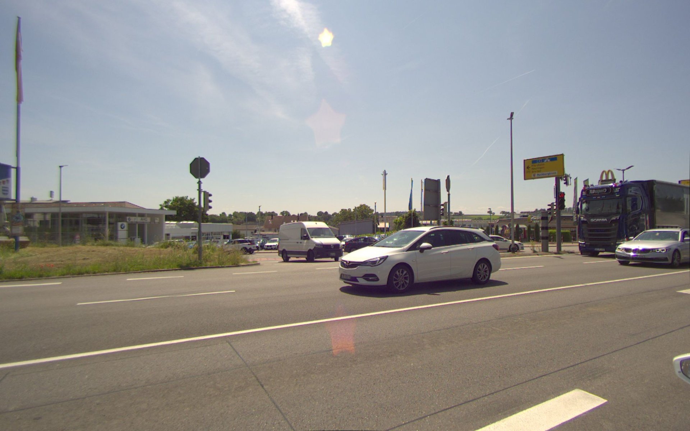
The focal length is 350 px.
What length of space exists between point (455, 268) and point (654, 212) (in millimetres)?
18197

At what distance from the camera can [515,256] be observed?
17634 millimetres

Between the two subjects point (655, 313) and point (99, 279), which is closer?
point (655, 313)

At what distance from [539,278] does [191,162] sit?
1432cm

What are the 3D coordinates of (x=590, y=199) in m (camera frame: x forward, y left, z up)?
(19.90, -13.64, 1.03)

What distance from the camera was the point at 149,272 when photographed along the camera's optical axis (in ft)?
37.7

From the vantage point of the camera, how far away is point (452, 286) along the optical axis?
8.34 meters

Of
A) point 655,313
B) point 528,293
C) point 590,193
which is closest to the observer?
point 655,313

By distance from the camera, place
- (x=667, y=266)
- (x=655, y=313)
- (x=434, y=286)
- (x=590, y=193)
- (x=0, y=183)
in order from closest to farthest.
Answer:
(x=655, y=313) < (x=434, y=286) < (x=667, y=266) < (x=0, y=183) < (x=590, y=193)

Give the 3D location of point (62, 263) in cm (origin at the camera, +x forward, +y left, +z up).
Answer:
(1314, 1060, -162)

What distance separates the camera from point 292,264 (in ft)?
46.6

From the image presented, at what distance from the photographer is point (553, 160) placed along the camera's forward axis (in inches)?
920

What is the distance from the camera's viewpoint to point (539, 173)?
2403cm

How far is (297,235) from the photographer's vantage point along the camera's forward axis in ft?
74.9

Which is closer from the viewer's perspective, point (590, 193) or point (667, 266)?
point (667, 266)

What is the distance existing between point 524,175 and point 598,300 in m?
20.0

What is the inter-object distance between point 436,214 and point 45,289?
2168cm

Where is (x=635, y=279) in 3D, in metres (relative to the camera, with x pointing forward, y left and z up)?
(9.48, -7.71, -1.58)

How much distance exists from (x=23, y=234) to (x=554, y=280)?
27077 mm

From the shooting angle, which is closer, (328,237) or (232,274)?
(232,274)

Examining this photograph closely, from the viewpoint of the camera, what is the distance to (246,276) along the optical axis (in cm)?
1017

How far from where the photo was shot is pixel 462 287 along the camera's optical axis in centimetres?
821

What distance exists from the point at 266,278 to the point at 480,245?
5.77 metres
